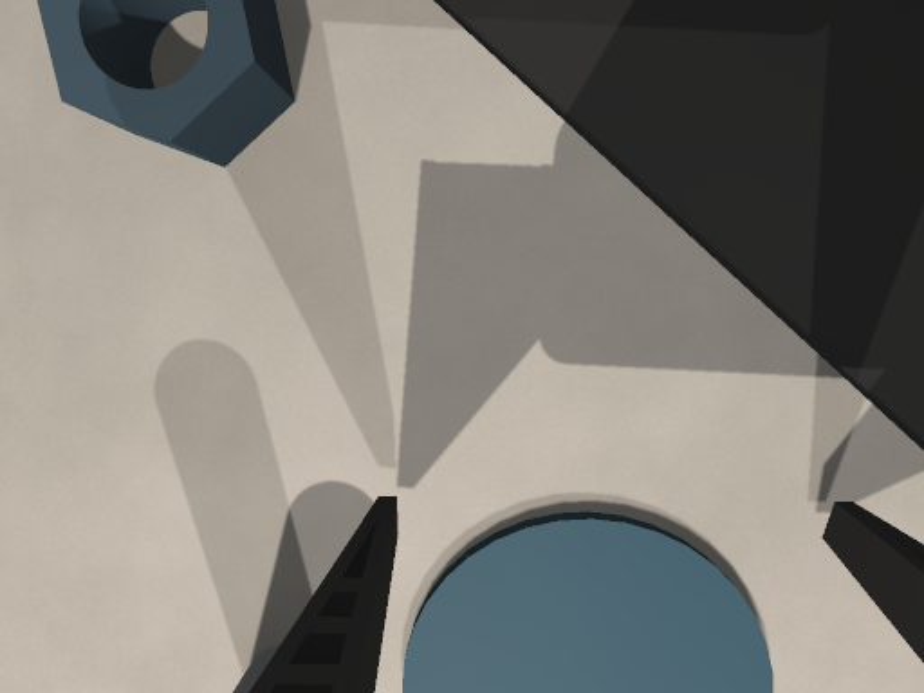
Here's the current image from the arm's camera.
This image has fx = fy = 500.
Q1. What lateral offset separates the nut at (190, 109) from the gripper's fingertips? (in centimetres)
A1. Probably 9cm to the left.

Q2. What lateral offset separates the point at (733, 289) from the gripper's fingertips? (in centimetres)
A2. Probably 3cm to the right.

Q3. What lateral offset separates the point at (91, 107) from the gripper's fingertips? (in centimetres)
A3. Probably 10cm to the left.

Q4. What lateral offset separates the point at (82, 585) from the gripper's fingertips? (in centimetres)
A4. Probably 13cm to the left.

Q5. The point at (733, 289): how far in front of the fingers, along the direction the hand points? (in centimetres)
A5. Something like 2cm.

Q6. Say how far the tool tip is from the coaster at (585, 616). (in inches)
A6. Roughly 1in.

